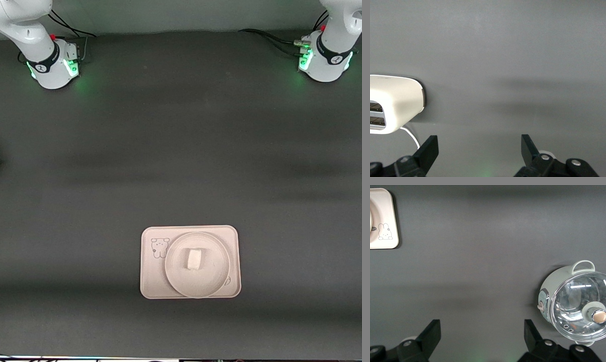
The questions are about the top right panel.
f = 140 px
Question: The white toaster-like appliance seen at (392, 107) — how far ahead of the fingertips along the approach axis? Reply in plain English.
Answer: Looking down the gripper's axis, the fingertips are behind the white toaster-like appliance seen at (392, 107) by 20.5 centimetres.

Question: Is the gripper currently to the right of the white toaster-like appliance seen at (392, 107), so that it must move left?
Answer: yes

